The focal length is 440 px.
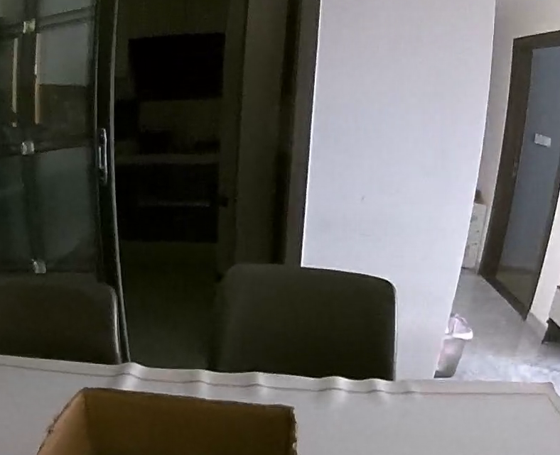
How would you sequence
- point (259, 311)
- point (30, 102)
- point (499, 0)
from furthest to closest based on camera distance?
point (499, 0), point (30, 102), point (259, 311)

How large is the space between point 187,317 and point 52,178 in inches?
44.93

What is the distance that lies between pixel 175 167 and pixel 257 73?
177.6 centimetres

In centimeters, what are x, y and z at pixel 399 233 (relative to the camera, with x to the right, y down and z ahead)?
(41.6, 0.9, 151.3)

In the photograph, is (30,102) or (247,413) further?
(30,102)

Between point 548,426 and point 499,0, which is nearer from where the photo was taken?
point 548,426

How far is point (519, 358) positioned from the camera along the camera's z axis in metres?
2.22

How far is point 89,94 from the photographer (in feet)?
4.90

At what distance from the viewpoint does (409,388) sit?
0.69 metres

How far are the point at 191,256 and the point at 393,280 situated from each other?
2.09 metres

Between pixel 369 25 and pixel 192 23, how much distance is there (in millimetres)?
2002

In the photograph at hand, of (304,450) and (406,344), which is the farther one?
(406,344)

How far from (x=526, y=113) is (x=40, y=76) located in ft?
11.34

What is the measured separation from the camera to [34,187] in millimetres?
1586

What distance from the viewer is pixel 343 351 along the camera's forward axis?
85.7 centimetres

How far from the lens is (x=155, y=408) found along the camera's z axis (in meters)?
0.41

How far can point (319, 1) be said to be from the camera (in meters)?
1.31

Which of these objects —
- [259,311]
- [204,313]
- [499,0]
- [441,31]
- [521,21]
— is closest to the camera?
[259,311]

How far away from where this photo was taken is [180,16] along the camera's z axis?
2.90m

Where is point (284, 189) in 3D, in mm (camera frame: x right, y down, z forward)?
(16, -138, 1569)

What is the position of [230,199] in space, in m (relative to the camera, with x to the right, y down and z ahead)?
(-0.193, -0.113, 1.735)

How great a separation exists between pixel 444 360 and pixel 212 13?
2698 mm

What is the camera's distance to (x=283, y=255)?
1.60 m
